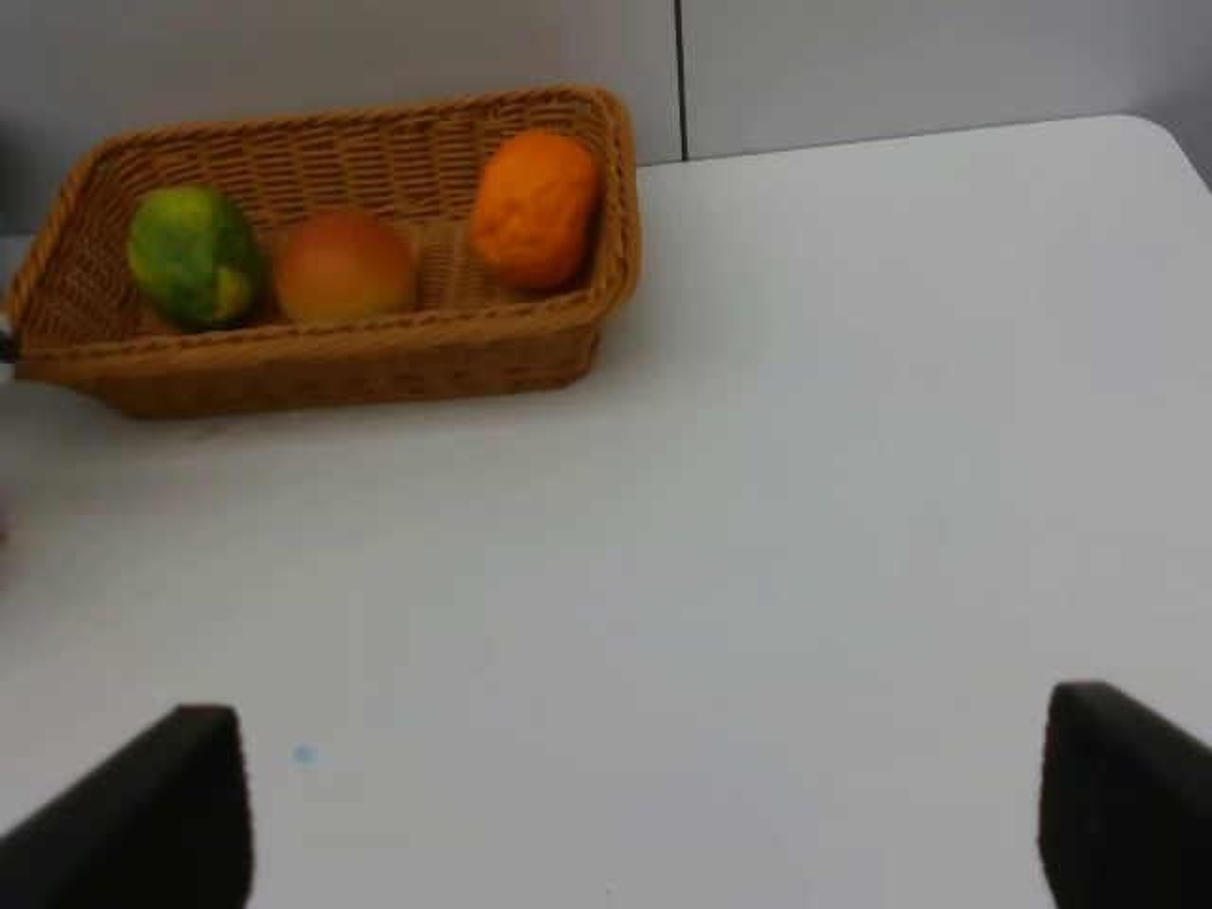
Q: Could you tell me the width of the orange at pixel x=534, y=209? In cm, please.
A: Best guess: 5.8 cm.
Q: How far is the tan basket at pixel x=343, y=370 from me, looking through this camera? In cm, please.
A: It's about 51.8 cm away.
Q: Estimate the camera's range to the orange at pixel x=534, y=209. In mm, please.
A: 528 mm or so.
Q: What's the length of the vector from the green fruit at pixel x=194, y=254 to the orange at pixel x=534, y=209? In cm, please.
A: My estimate is 16.0 cm.
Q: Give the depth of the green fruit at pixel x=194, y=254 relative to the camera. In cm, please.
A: Approximately 53.4 cm.
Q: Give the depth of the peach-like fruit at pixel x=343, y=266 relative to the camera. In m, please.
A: I'd say 0.535 m.
